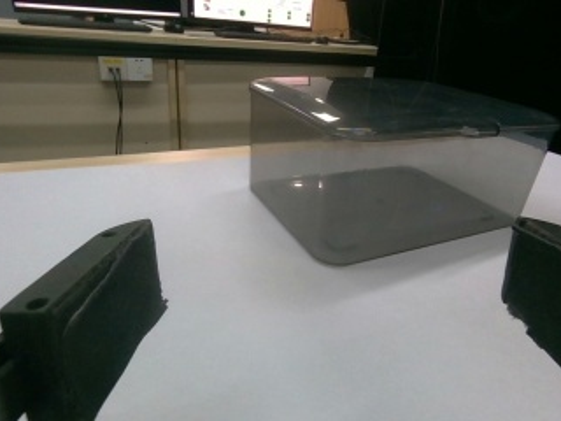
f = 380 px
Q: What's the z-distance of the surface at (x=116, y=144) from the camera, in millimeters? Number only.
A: 1427
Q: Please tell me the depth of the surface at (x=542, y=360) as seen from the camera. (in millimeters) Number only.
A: 207
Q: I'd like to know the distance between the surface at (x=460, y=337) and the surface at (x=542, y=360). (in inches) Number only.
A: 1.7
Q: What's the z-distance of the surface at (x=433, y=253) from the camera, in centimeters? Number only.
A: 30.0
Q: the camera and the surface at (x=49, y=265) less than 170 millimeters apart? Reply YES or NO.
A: NO
